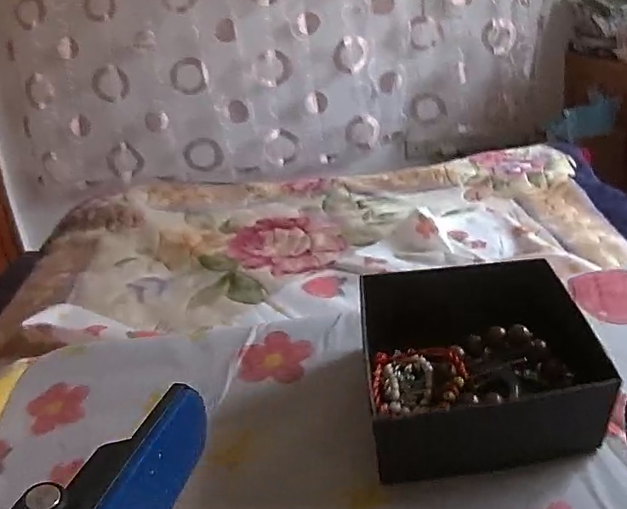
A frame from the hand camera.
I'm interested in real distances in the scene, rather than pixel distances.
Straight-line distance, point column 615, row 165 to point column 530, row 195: 2.7 ft.
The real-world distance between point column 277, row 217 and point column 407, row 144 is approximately 3.5 ft.
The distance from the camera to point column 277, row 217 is 4.1 ft.
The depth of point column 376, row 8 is 6.1 ft.
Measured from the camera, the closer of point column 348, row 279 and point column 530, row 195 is point column 348, row 279.
